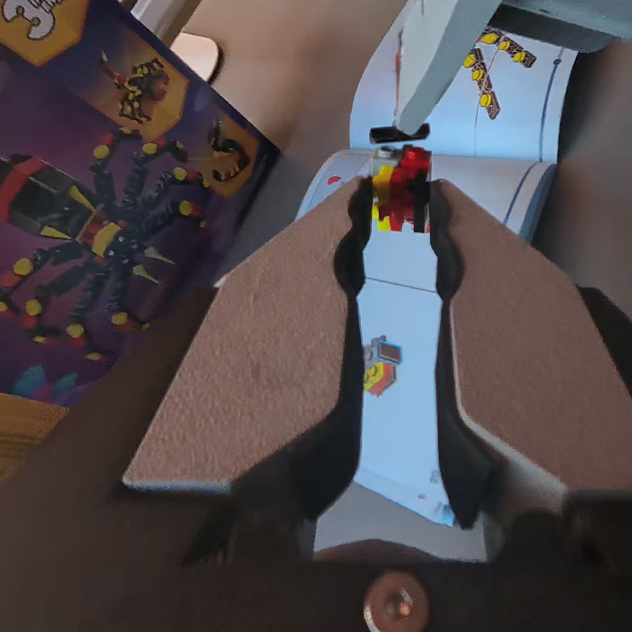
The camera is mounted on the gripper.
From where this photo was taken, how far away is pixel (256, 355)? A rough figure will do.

9cm.

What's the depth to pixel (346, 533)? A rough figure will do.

20cm.

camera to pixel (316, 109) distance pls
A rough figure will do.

28cm.

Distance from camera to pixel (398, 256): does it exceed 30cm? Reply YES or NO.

NO.

